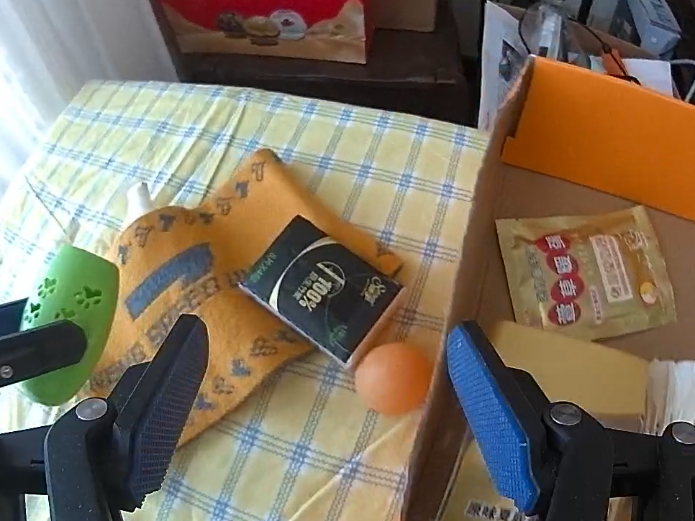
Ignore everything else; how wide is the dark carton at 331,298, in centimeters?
7.0 cm
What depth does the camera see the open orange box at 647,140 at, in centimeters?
22.2 cm
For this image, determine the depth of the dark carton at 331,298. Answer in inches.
8.6 in
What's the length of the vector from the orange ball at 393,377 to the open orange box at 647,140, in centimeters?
21.0 cm
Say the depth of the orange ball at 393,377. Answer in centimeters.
19.6 cm
